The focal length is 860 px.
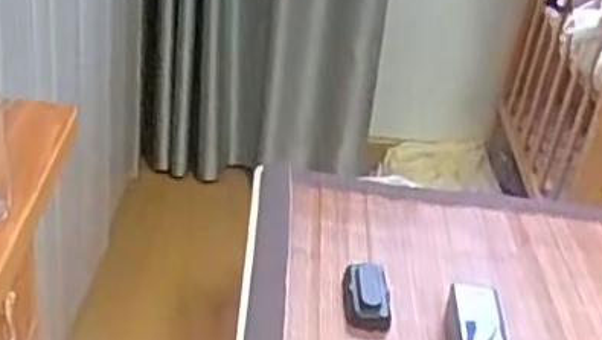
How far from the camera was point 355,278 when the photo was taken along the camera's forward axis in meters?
1.033

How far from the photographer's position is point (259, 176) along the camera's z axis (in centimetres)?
130.4

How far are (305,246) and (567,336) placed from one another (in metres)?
0.345

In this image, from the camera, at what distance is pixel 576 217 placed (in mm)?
1254

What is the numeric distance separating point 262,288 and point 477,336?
338 millimetres

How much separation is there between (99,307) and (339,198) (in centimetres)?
56.8

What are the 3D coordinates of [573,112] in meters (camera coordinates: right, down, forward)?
(0.473, -0.101, 1.525)

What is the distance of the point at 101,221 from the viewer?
1587 millimetres

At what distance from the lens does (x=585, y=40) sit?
1431 millimetres

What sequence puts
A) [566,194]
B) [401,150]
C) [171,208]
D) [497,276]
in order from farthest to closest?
[401,150] → [171,208] → [566,194] → [497,276]

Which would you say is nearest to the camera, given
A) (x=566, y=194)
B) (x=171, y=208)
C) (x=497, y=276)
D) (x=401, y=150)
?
(x=497, y=276)

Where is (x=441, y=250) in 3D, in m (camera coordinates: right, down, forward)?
(0.183, 0.106, 1.141)

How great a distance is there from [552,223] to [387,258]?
276mm

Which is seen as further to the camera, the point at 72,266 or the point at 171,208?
the point at 171,208

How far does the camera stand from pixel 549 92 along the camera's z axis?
1.638 m

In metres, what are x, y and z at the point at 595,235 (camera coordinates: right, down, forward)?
(0.409, 0.091, 1.226)

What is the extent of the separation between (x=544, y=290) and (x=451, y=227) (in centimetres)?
14.9

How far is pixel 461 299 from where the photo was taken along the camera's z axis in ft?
3.230

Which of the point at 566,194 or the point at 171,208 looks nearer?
the point at 566,194

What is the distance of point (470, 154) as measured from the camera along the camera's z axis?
6.584 feet

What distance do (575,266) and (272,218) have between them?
0.411 metres

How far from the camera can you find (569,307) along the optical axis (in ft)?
3.547

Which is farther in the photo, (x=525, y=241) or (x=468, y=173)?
(x=468, y=173)
